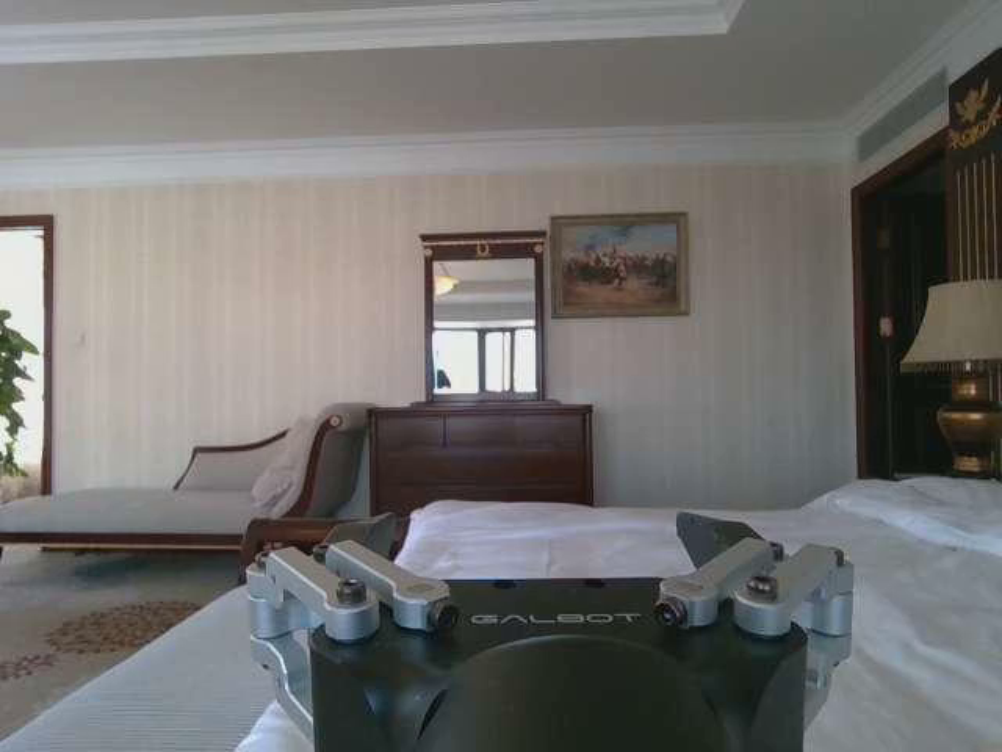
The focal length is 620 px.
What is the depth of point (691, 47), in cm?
277.0
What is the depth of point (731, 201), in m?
3.584
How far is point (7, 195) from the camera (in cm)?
376.8
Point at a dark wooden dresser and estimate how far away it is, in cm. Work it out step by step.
Location: (432, 450)
Edge pixels: (370, 460), (591, 456)
Apparent size = sqrt((591 - 370)^2 + (460 - 456)^2) = 221 px
Physical size ≈ 112.4 cm
Distance from the camera = focal length * physical size / apparent size = 620 * 112.4 / 221 = 315.3 cm
